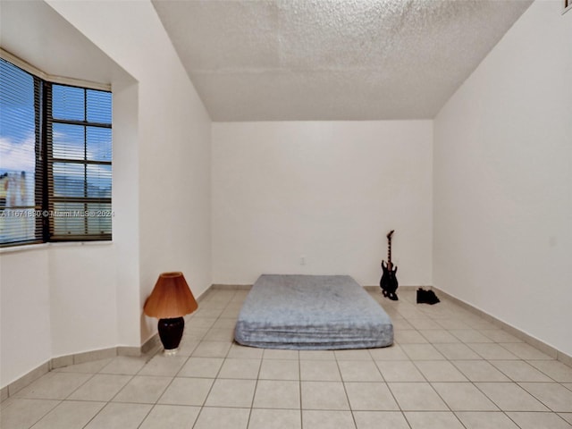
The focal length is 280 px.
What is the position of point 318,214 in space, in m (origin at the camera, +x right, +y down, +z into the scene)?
(0.50, 0.01, 4.23)

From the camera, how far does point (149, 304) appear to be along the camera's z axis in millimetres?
2219

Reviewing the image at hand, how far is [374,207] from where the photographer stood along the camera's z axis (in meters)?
4.20

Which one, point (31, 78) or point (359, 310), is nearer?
point (31, 78)

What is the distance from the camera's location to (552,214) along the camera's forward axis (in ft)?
7.47

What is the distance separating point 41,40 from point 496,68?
3924mm

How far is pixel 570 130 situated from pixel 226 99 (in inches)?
139

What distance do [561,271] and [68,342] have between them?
3.90 meters

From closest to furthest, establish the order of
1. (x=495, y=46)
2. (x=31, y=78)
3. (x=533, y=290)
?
(x=31, y=78)
(x=533, y=290)
(x=495, y=46)

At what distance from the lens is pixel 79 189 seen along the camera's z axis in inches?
86.4

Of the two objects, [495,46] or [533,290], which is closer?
[533,290]

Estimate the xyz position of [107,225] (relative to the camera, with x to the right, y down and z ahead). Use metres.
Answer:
(-1.45, 0.09, 2.25)

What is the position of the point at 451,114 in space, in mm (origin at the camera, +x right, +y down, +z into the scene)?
(2218, -1333, 3689)

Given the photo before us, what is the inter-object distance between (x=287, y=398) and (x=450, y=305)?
109 inches

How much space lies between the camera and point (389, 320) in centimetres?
249

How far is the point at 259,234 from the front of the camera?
4.25 meters

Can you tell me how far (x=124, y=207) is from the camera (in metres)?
2.21

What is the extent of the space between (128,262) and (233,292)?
2.11m

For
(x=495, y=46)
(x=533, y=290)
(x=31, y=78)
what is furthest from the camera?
(x=495, y=46)

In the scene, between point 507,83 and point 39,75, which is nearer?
point 39,75

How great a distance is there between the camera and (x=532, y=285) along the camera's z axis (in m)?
2.46

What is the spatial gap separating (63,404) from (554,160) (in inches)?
155

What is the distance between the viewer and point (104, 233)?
7.37ft
